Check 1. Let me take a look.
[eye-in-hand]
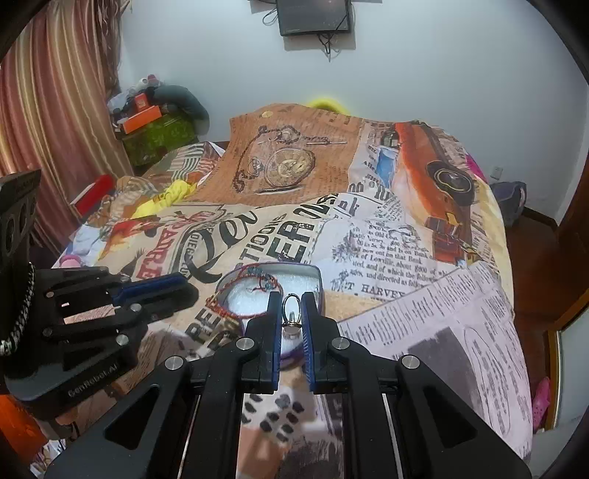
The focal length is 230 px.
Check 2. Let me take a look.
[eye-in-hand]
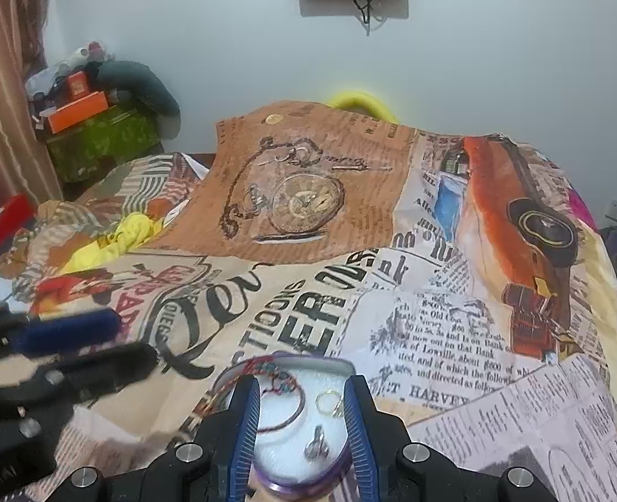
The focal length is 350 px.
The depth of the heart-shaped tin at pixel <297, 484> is 16.7cm.
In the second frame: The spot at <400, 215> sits 50.2cm from the camera.
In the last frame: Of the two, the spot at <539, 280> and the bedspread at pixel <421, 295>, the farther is the spot at <539, 280>.
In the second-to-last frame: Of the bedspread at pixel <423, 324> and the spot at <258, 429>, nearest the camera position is the spot at <258, 429>.
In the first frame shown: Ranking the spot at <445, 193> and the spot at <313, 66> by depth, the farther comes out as the spot at <313, 66>.
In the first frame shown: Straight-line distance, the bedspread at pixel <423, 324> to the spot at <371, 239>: 12.5cm.
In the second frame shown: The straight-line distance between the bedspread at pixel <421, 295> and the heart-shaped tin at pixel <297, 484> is 21.4cm.
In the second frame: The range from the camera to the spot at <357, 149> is 63.2cm.
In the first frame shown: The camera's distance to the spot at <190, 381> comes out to 6.2cm.
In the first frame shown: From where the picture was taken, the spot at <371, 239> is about 27.2cm away.
